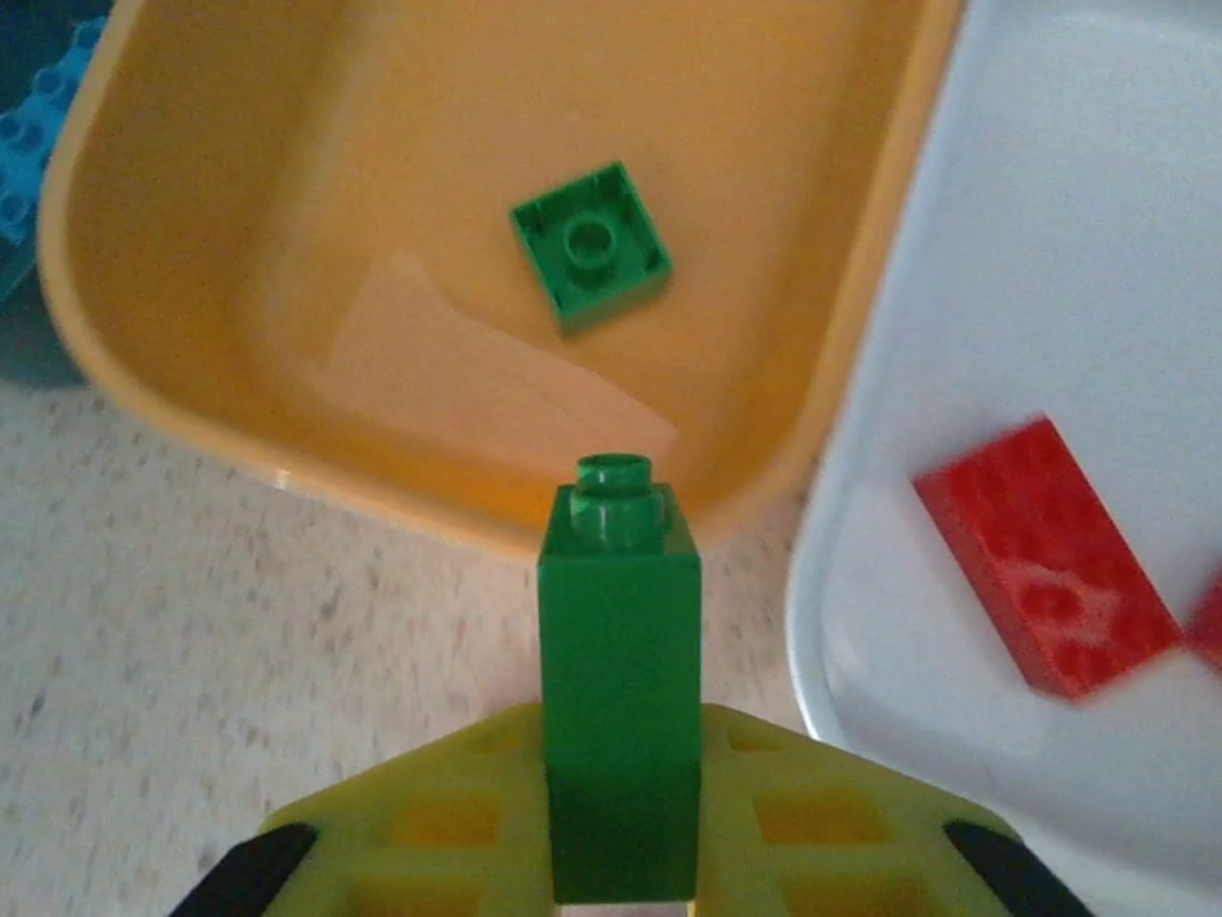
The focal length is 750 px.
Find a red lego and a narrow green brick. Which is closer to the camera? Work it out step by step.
Red lego: at (1075, 610), depth ≈ 17.7 cm
Narrow green brick: at (621, 562), depth ≈ 7.0 cm
Compare the depths: 7.0 < 17.7
Answer: narrow green brick
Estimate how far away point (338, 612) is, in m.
0.21
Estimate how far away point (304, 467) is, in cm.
14.0
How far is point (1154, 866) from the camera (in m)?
0.19
